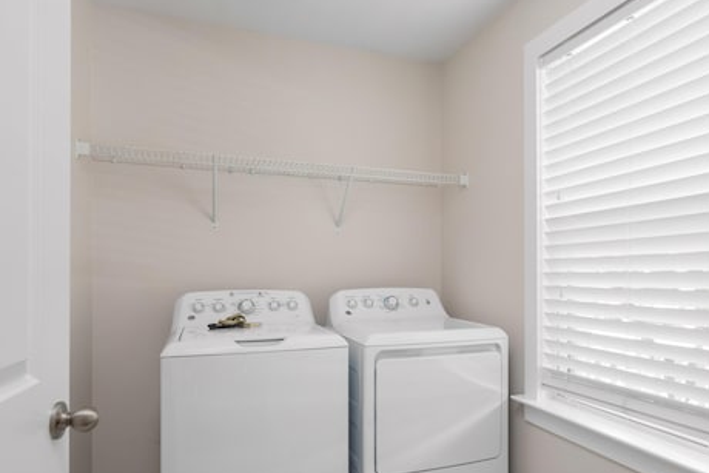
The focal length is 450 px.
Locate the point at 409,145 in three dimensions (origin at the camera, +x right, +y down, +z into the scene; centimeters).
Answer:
(34, -54, 276)

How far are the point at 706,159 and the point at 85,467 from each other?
8.71 feet

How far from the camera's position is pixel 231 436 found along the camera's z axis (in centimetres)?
161

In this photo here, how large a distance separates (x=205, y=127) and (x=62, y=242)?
65.6 inches

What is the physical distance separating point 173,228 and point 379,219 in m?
1.10

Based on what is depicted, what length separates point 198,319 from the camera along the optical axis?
2078 millimetres

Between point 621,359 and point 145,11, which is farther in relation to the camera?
point 145,11

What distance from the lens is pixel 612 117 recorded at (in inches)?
63.6

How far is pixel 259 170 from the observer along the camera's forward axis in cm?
233

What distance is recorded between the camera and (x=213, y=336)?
1867mm

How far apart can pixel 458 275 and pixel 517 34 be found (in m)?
1.24

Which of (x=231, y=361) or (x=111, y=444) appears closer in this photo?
(x=231, y=361)

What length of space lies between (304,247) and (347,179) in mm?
445

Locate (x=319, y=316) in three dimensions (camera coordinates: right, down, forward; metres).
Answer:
(-0.19, 0.45, 2.49)

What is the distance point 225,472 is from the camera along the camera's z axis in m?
1.60

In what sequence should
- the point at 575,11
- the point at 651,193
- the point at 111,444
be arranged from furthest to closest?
the point at 111,444 > the point at 575,11 > the point at 651,193

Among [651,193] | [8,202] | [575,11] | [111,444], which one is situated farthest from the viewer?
[111,444]

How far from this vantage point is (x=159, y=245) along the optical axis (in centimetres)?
229

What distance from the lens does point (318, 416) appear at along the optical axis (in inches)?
67.6

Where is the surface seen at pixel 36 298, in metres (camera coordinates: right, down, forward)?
(-0.50, 0.10, 0.74)

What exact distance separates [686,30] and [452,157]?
1391mm

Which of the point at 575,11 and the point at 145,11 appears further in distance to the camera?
the point at 145,11

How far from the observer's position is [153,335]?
2.26 meters
